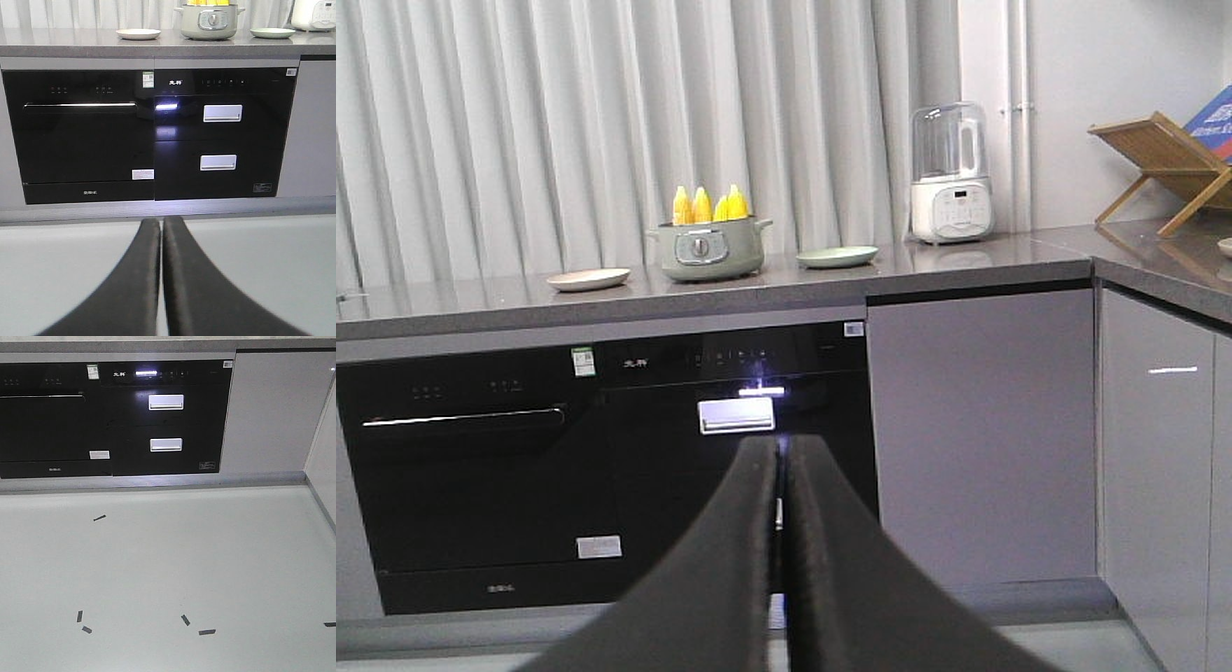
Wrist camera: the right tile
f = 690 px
### Please work out how wide the blender at 950,174 is. (in m) Tell me briefly.
0.21 meters

### Find the depth of the pale green plate at 836,256. (in m) Tell me briefly.
That's 1.70 meters.

### What's the range from the camera to the grey countertop at 951,259 (m)? Tell me briefly.
That's 1.57 meters.

